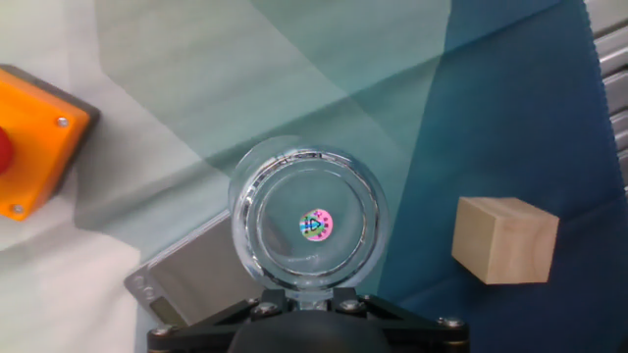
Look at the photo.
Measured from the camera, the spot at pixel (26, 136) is 28cm away.
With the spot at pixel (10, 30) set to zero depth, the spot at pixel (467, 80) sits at 8cm.
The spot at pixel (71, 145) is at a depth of 30cm.
